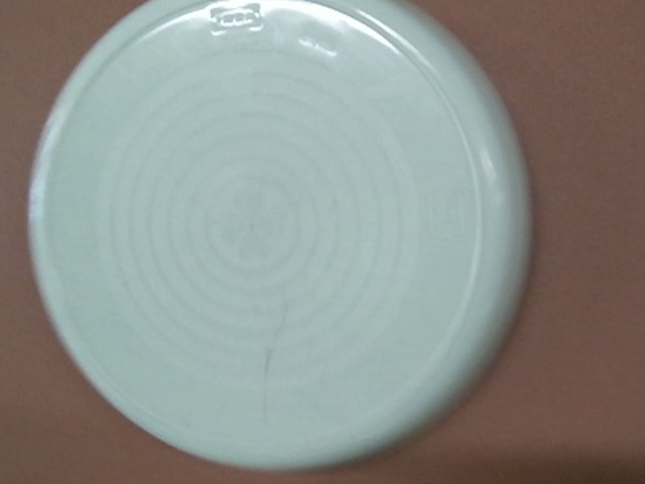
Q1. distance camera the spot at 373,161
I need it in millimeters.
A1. 216

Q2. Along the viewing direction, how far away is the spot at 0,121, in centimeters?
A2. 27.5

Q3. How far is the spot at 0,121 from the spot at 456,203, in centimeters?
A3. 19.5

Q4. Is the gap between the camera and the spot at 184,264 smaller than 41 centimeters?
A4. yes

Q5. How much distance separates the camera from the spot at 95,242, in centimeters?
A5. 23.9

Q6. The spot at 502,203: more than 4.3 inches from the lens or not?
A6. yes

